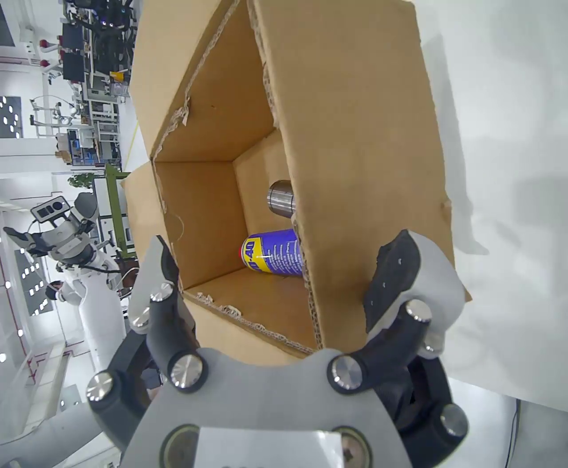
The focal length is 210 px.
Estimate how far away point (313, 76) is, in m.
0.108
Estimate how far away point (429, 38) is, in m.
0.171
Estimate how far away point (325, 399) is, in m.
0.052
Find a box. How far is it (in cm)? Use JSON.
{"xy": [316, 95], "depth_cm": 10.9}
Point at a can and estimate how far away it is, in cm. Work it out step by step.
Pixel: (271, 252)
Edge pixels: (271, 231), (271, 272)
Apparent size = 272 - 231 = 41 px
Real size ≈ 5.8 cm
Distance = focal length * real size / apparent size = 210 * 5.8 / 41 = 29.7 cm
